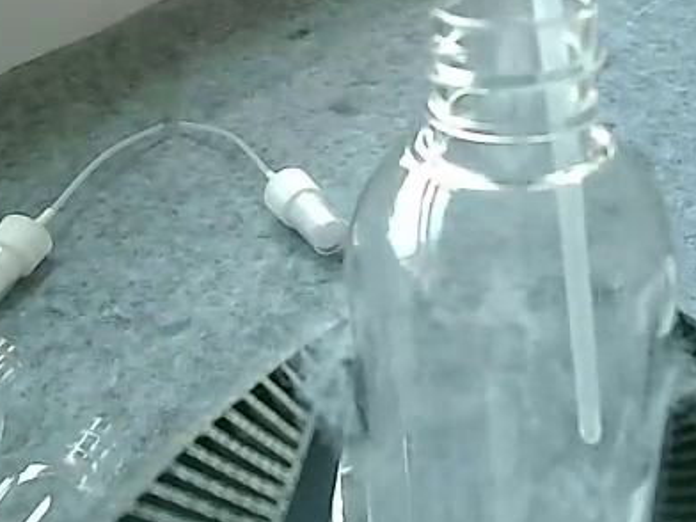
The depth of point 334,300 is three hundred fourteen millimetres.
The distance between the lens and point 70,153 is four hundred twenty-three millimetres.
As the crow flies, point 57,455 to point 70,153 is one hundred ninety-nine millimetres.
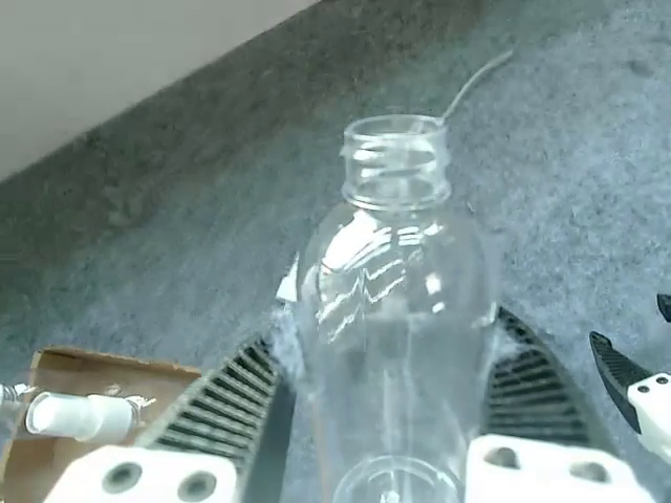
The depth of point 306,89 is four hundred six millimetres.
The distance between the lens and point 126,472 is seventy-eight millimetres.
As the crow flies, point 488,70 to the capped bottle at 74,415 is three hundred sixty-nine millimetres.
